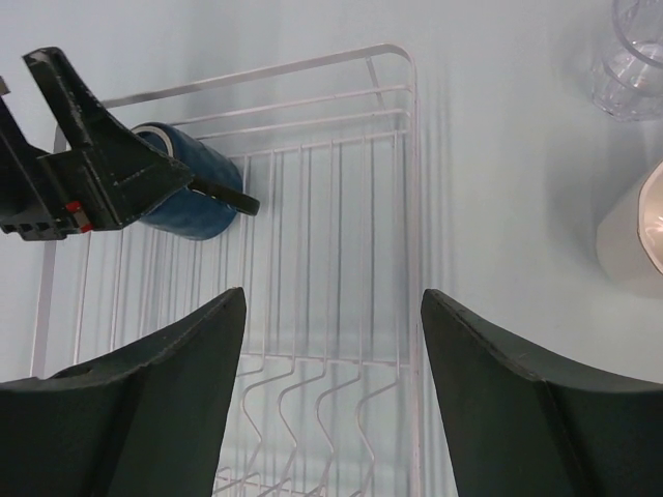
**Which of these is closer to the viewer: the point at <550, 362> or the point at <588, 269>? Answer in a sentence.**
Checking the point at <550, 362> against the point at <588, 269>, the one with less depth is the point at <550, 362>.

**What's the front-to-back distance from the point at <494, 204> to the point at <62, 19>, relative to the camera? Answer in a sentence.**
Along the optical axis, the point at <62, 19> is offset behind the point at <494, 204> by 21.2 cm.

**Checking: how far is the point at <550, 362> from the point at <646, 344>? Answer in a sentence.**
The segment joining the point at <550, 362> and the point at <646, 344> has a length of 27.0 cm.

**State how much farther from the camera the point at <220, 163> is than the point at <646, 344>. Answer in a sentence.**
Along the optical axis, the point at <220, 163> is offset behind the point at <646, 344> by 8.1 cm.

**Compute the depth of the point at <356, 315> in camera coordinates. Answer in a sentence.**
As far as I can tell, the point at <356, 315> is 35.5 cm from the camera.

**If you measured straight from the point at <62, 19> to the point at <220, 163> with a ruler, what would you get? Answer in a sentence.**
The distance separating the point at <62, 19> and the point at <220, 163> is roughly 39.2 cm.

